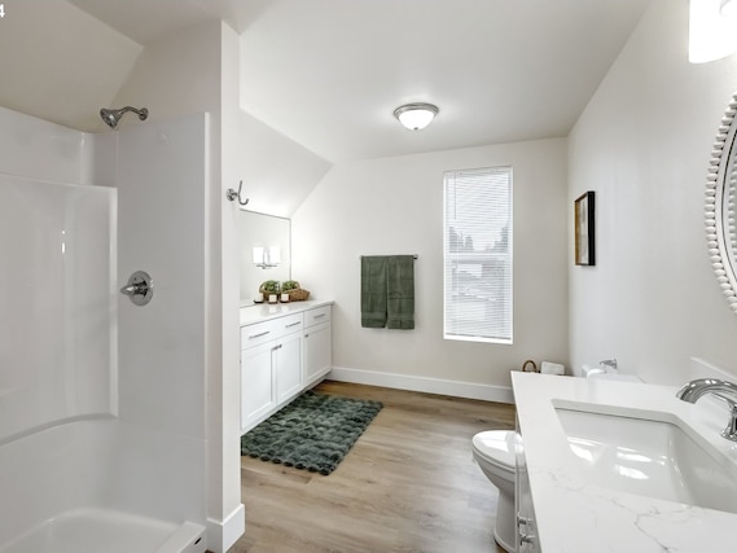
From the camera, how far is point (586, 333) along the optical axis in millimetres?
2484

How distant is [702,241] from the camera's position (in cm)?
112

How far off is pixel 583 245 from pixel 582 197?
32cm

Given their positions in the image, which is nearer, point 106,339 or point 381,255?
point 106,339

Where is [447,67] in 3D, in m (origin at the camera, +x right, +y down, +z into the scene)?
(0.43, -1.15, 1.97)

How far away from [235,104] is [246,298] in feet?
6.68

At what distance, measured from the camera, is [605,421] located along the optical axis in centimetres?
101

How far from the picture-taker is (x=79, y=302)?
1701 mm

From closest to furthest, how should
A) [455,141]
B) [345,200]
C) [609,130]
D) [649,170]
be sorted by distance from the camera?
1. [649,170]
2. [609,130]
3. [455,141]
4. [345,200]

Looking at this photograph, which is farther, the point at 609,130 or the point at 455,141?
the point at 455,141

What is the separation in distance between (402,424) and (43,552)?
6.91 ft

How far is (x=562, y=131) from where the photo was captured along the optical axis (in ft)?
9.59

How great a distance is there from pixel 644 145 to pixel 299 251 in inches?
123

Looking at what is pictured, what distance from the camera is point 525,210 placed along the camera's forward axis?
3.17 metres

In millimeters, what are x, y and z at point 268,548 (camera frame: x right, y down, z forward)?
(-447, 1214, 1574)

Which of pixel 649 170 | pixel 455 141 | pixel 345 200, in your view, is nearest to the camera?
pixel 649 170

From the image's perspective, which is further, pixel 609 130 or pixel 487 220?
pixel 487 220

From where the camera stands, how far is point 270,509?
5.96ft

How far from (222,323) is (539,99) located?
7.77 feet

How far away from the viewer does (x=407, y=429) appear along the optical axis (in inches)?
107

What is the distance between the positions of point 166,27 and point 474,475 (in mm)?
2836

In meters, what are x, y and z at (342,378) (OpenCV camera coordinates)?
(-0.28, 1.09, 3.78)

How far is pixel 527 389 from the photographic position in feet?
3.75
